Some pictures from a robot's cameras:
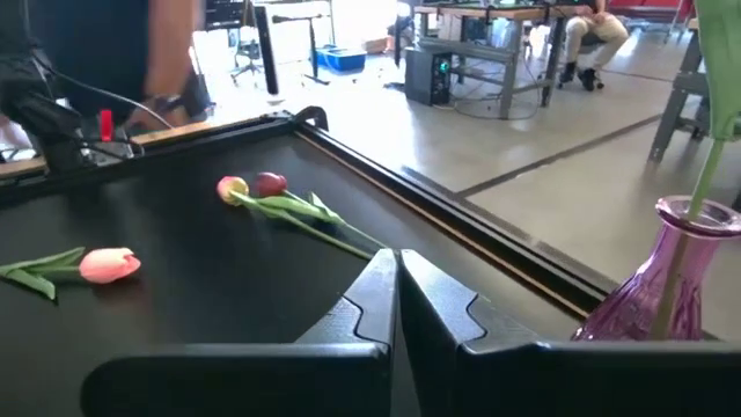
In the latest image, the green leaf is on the left.
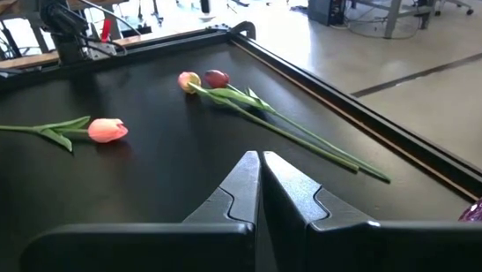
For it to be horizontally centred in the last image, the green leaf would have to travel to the right.
